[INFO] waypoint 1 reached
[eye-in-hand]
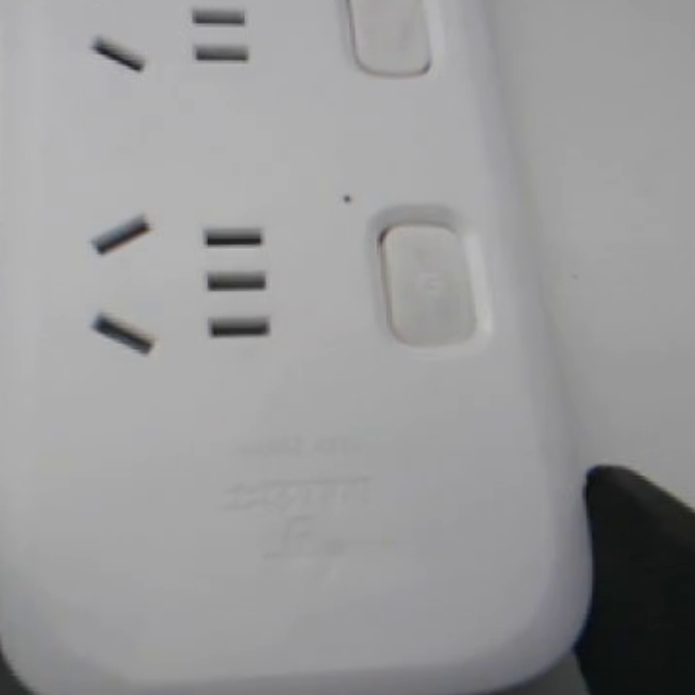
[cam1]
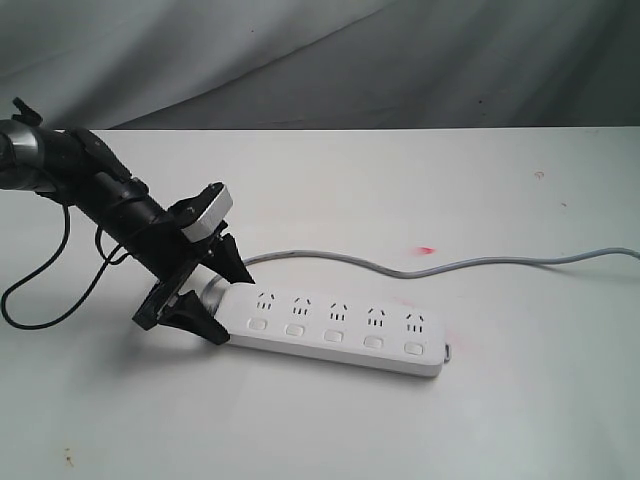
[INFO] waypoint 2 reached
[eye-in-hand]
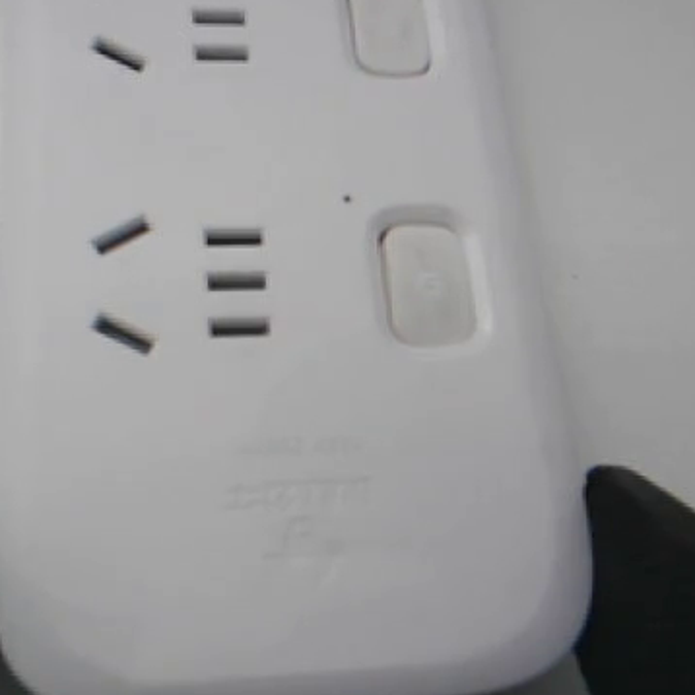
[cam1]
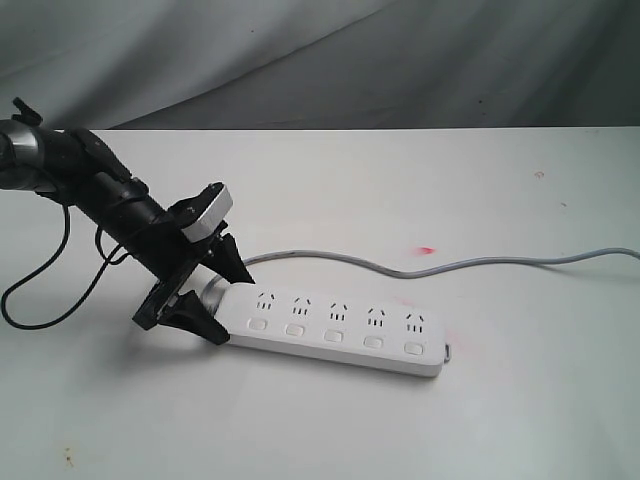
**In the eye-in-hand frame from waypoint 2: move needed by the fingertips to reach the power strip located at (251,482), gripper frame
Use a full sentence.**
For the tool tip to get to the power strip located at (251,482), move it 0.2 inches to the left, 0.5 inches up and 0.0 inches back.

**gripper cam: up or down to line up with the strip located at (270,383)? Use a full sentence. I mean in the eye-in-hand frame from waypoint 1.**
To be aimed dead at the strip located at (270,383), I should move in my camera view up.

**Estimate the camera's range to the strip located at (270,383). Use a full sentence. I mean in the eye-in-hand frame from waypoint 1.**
The image puts the strip located at (270,383) at a depth of 4.7 inches.

